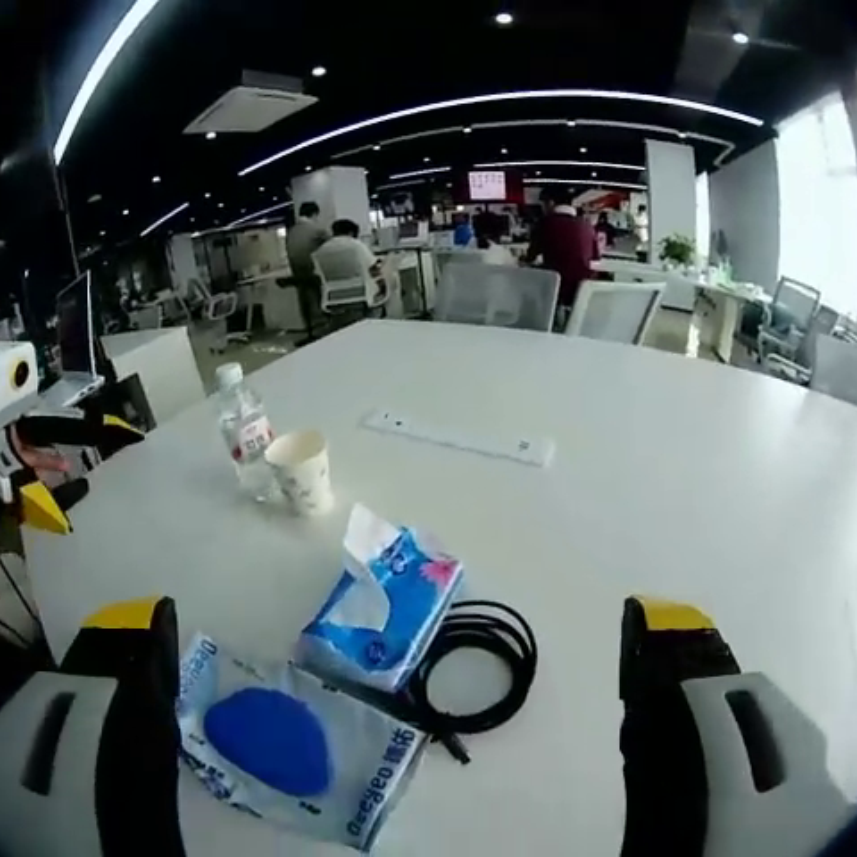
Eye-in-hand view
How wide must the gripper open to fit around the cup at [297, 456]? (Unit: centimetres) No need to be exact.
6cm
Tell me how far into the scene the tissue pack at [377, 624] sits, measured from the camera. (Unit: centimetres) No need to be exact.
23cm
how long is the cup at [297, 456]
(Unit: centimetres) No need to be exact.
10cm
